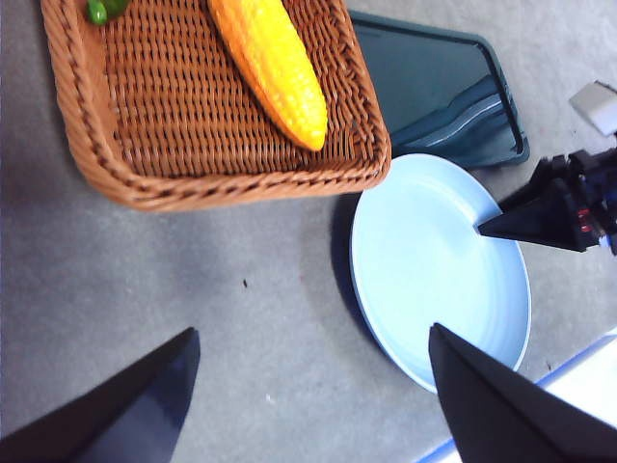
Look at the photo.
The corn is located 8.8 inches from the end effector's fingertips.
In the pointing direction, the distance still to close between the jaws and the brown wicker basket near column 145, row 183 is 3.9 inches.
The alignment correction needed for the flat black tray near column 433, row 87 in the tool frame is 4.8 inches right and 2.0 inches up.
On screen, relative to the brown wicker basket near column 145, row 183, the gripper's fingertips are lower.
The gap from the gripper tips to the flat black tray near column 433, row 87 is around 16.0 inches.
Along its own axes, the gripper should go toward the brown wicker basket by 3.2 inches left and 0.8 inches up.
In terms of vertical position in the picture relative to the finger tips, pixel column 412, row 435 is further down.
